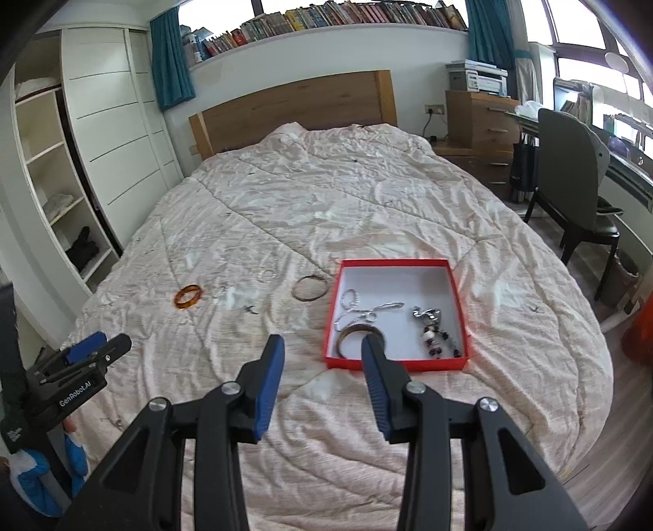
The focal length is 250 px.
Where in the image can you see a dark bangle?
(347, 333)

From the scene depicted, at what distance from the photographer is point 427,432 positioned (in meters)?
0.055

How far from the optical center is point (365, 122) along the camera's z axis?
1584mm

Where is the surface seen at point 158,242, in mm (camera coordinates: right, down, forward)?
(-654, -129, 837)

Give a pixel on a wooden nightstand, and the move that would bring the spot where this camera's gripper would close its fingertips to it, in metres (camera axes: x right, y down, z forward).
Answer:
(477, 119), offset (1.043, -1.092, 1.078)

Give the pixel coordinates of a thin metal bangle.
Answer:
[294,291]

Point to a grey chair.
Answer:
(571, 163)

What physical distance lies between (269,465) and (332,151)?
127.2 cm

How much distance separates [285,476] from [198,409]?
0.260 meters

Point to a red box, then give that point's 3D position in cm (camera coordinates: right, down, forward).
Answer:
(418, 364), at (12.7, 11.9, 30.3)

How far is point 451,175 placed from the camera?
2.426ft

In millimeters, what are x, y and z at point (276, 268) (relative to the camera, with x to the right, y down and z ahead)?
(-103, -16, 545)

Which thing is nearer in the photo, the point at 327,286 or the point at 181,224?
the point at 327,286

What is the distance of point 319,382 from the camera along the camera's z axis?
32.5cm

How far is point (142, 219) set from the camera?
1304 millimetres

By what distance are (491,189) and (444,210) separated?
1.416 m

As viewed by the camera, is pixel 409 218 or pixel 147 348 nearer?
pixel 147 348

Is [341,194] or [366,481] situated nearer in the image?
[366,481]

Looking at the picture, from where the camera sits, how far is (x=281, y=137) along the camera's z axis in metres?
1.289

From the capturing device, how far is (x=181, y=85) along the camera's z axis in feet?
4.154

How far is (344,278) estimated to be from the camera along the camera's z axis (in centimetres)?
47.7

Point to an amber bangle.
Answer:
(179,303)

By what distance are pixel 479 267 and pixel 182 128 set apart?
2236 millimetres
